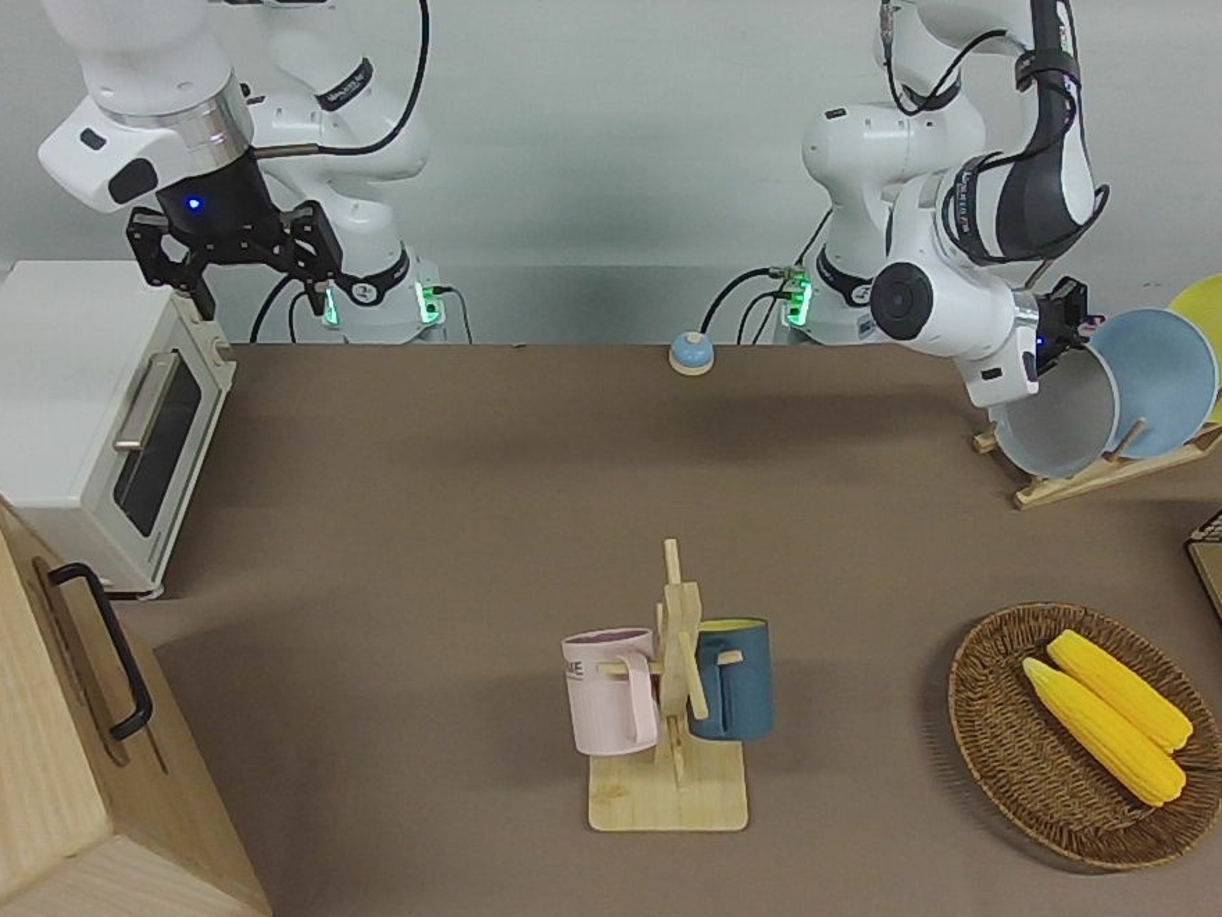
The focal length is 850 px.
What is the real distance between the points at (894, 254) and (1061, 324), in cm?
25.6
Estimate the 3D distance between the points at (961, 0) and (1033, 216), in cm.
23.5
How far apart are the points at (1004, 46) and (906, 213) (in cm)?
16.8
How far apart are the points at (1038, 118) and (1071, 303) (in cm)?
27.3
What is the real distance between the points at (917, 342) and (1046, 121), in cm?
21.1
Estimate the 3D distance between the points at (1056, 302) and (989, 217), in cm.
22.0
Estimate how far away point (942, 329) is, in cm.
79.2
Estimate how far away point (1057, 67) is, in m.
0.742
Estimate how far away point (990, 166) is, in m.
0.768
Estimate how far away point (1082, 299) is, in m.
0.939
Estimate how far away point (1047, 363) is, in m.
0.986
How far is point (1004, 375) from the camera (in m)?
0.871
